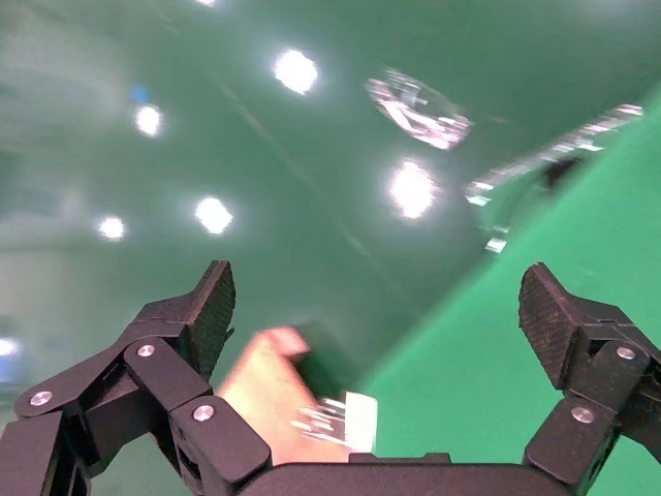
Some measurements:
> What's the additional depth of the surface at <628, 227> compared with the surface at <183, 424>? No need to be exact.
132 millimetres
> how far apart the surface at <231, 467> and the surface at <628, 227>
No need to be exact.
220 millimetres
> Measure how far the surface at <441, 391> and the surface at <606, 381> are from each other. No need to be exact.
189 millimetres
> Distance of the surface at <374, 91> from the lens? No need to be exact.
364 millimetres
> Give the depth of the surface at <606, 381> relative to the camera. No need to be exact.
92 millimetres
